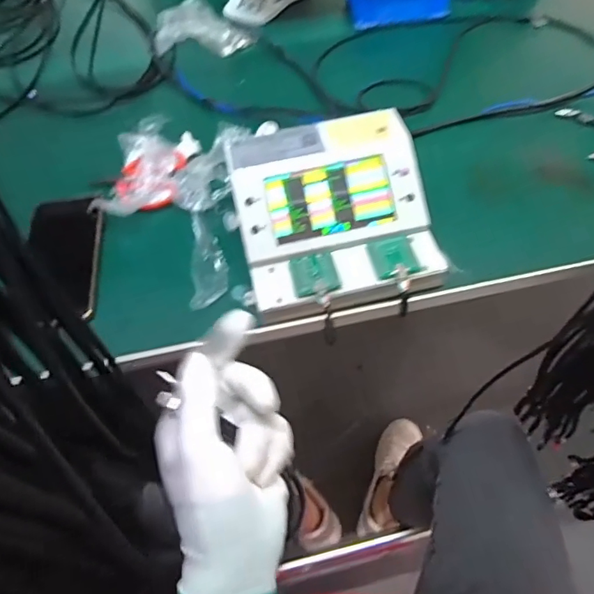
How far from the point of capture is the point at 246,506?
0.285m

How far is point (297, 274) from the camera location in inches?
17.19

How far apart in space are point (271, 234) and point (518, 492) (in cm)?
40.9

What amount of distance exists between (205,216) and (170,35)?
0.337 metres

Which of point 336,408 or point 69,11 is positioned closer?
point 69,11

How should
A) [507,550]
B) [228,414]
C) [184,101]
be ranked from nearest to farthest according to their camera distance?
[228,414] → [507,550] → [184,101]

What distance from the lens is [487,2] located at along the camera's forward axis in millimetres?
696

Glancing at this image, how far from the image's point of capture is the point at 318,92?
0.620m

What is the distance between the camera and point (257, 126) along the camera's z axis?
57.6 cm

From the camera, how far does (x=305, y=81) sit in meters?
0.636

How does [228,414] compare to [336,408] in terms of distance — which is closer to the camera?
[228,414]

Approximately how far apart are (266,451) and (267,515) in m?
0.035

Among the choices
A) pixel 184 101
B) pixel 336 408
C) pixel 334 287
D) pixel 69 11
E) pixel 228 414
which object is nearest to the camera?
pixel 228 414

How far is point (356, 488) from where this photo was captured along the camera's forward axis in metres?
1.118

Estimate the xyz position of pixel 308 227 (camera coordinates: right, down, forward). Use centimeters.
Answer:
(1.0, -6.4, 44.6)

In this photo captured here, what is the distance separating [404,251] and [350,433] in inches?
30.82

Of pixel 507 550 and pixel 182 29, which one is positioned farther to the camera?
pixel 182 29

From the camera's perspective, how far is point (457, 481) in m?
0.584

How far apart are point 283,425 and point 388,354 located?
858mm

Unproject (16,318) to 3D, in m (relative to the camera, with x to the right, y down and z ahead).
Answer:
(-0.222, 0.016, 0.389)

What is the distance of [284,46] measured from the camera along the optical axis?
2.270 feet

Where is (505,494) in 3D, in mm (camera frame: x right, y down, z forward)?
(231, 218, 565)

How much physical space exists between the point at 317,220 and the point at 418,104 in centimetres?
26.0
